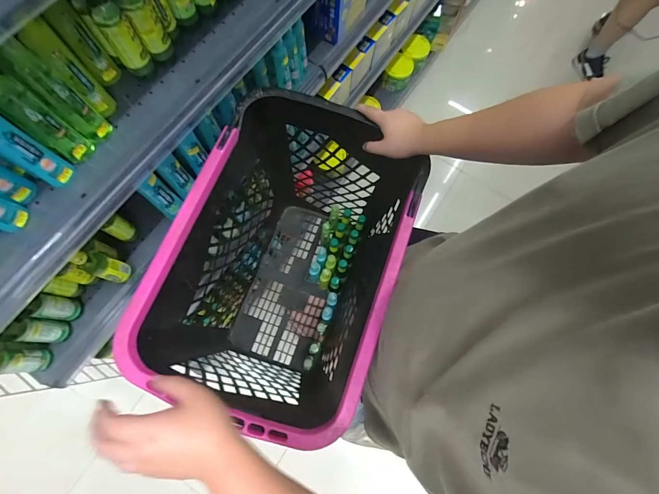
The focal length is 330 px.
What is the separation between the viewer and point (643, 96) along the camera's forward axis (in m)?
0.277

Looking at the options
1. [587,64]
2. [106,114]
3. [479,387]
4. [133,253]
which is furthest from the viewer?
[587,64]

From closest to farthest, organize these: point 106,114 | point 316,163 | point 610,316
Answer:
point 610,316 < point 106,114 < point 316,163

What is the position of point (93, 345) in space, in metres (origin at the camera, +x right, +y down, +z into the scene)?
(-0.476, 0.198, 0.659)

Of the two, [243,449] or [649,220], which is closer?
[649,220]

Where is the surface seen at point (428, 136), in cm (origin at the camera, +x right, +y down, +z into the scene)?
(16.6, -18.6, 54.8)

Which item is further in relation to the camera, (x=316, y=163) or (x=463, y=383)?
(x=316, y=163)

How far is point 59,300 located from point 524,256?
718 mm

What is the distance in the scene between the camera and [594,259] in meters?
0.205

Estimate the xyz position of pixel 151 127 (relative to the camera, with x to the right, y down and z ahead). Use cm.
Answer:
(-27.2, -18.3, 50.2)

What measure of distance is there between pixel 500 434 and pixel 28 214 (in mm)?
582

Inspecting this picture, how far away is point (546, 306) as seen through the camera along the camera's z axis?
219 millimetres

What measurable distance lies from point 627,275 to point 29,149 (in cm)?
57.9

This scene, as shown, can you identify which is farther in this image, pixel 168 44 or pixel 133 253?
pixel 133 253

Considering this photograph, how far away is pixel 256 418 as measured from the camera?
47.6 centimetres

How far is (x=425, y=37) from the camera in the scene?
4.937 feet

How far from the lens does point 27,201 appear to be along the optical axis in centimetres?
44.2

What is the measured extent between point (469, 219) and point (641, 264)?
2.985 feet

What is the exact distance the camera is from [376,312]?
20.30 inches

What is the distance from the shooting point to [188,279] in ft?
2.033

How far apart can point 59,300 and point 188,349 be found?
0.781 ft

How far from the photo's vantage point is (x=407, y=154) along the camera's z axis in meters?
0.574

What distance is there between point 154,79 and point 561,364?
24.22 inches
